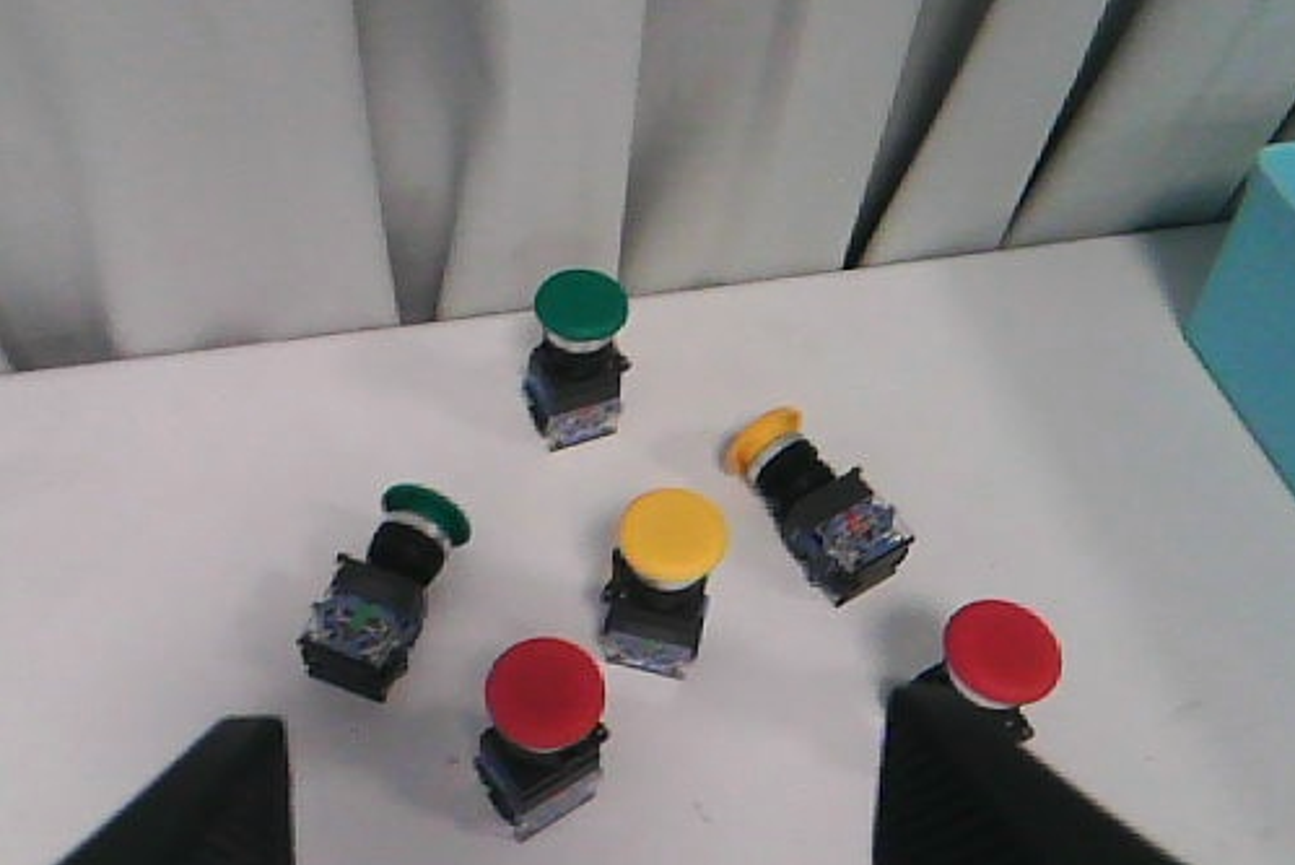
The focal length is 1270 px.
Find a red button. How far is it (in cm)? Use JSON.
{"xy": [543, 681], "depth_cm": 40.2}
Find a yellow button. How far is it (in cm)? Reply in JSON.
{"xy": [676, 533], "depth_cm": 43.6}
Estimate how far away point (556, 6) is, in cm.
45.4
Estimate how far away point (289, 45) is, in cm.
44.9
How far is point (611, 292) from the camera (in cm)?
50.9
